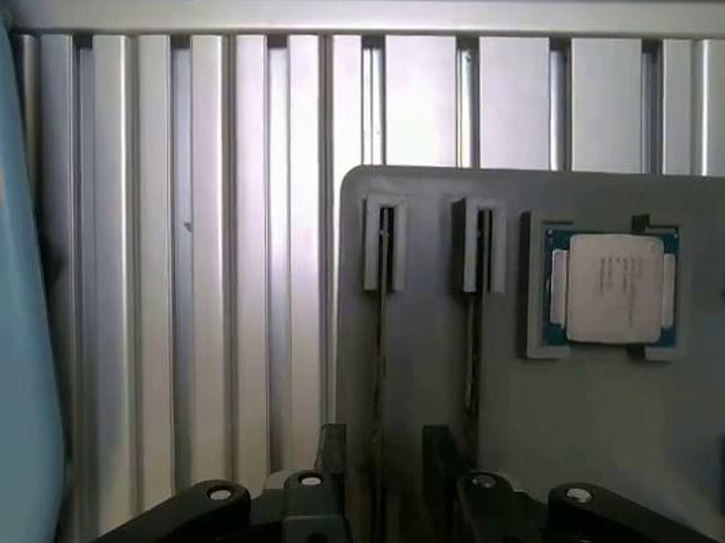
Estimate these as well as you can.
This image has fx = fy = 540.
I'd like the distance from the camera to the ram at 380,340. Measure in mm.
214

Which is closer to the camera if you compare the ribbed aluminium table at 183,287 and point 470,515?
point 470,515

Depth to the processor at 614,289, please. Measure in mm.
208

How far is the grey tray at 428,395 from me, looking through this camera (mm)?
217

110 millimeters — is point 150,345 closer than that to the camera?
nope

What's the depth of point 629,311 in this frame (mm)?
208

